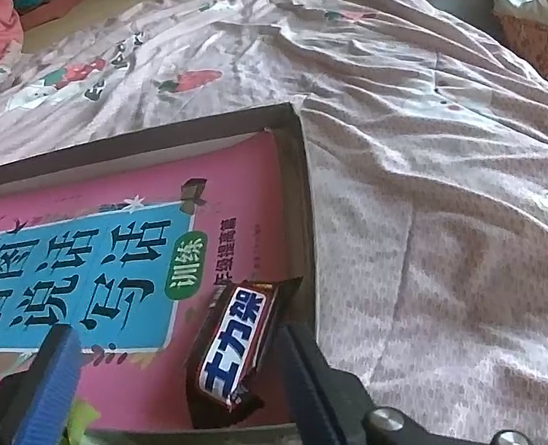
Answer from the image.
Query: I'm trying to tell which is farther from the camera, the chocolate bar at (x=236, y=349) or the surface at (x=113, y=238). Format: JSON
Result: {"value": "surface at (x=113, y=238)"}
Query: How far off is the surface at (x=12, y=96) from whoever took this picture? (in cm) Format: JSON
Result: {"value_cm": 53.2}
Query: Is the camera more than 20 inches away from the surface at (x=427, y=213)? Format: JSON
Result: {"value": false}
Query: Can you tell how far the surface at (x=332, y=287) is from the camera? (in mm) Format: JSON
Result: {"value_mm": 215}
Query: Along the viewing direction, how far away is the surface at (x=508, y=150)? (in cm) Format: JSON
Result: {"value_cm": 24.7}
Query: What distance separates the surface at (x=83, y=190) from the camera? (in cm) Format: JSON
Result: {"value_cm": 32.1}
